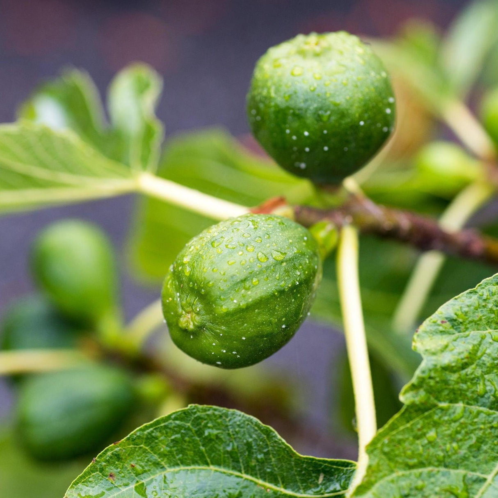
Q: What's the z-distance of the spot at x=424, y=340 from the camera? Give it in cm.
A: 18.7
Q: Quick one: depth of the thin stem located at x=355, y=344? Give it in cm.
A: 20.4
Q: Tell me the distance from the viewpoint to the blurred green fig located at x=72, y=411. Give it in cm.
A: 28.7
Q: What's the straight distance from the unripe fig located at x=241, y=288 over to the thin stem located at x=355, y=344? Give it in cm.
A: 3.3
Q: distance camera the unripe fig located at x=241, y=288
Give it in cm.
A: 18.8
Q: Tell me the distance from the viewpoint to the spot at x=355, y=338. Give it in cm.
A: 20.5
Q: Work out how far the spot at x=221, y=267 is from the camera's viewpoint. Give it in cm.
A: 18.9
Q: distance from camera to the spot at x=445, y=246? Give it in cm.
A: 24.7
